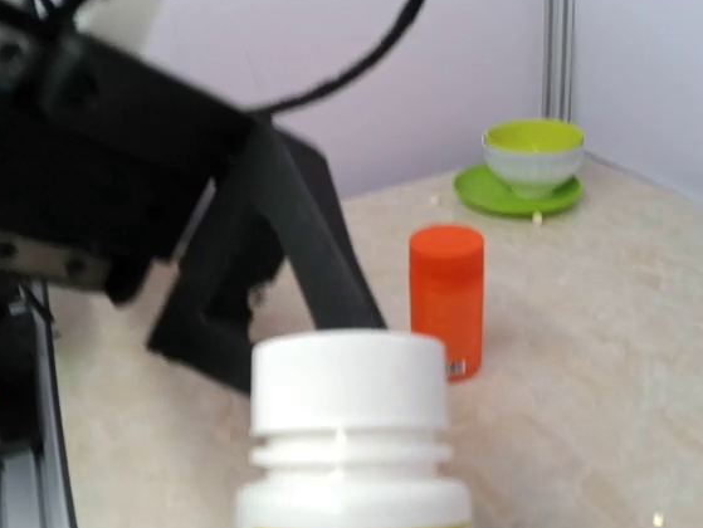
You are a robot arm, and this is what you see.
### Say which is nearer to the lens: pixel (428, 346) or pixel (545, 418).
pixel (428, 346)

### Check whether the distance from the camera to pixel (292, 122) exceeds 200 centimetres.
no

### What's the range from the camera to pixel (389, 416)? Roughly is fine.
8 centimetres

### Need depth of pixel (633, 151) from the camera. Roughly is fine.
82 centimetres

